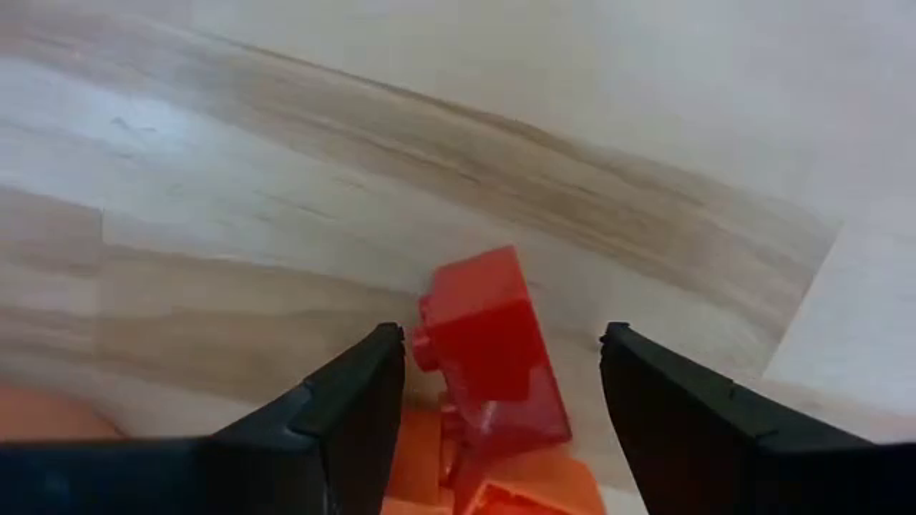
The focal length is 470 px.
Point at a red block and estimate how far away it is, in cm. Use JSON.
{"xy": [478, 341], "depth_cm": 9.1}
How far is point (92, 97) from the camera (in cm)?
9.8
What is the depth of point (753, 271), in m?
0.11
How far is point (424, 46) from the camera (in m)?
0.09
